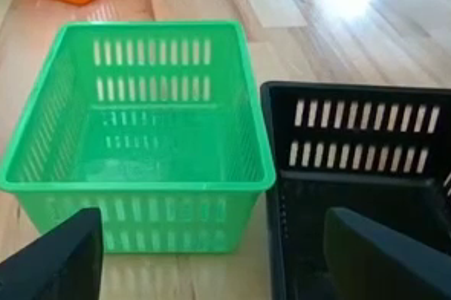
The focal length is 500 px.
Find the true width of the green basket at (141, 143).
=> 11.1cm
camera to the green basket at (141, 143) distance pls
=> 30.5cm
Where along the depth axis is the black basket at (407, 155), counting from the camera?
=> 26.3cm
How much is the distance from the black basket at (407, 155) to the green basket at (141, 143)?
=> 15.1cm
